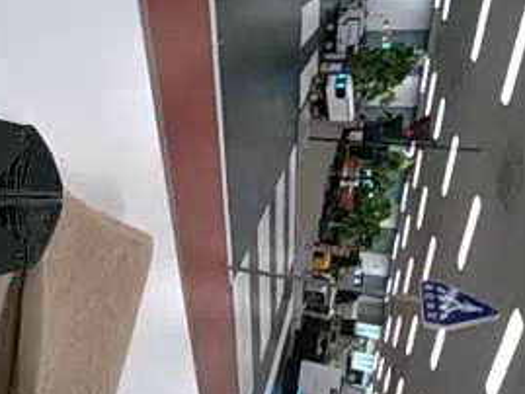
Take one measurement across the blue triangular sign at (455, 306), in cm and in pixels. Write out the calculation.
Real size ≈ 45.6 cm
Opposite edges: (422, 306), (490, 306)
Apparent size = 490 - 422 = 68 px
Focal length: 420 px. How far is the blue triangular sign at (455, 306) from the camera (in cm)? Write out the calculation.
Distance = focal length × real size / apparent size = 420 × 45.6 / 68 = 281.6 cm
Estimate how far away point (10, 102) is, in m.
0.282
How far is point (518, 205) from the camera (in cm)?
458.3
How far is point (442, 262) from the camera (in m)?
7.750
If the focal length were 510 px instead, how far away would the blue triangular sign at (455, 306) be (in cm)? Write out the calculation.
Distance = focal length × real size / apparent size = 510 × 45.6 / 68 = 342.0 cm
